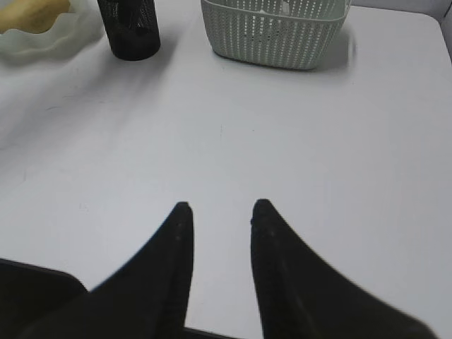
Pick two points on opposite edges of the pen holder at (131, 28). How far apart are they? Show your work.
Actual span ≈ 7.1 cm
Edge pixels: (106, 32), (157, 24)
Apparent span = sqrt((157 - 106)^2 + (32 - 24)^2) = 52 px
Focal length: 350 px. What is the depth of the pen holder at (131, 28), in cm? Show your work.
Distance from the camera = focal length * actual span / apparent span = 350 * 7.1 / 52 = 47.8 cm
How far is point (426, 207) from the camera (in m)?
0.369
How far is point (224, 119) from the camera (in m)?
0.442
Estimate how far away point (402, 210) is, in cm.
36.7
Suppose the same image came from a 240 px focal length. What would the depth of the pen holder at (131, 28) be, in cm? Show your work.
Distance from the camera = focal length * actual span / apparent span = 240 * 7.1 / 52 = 32.8 cm
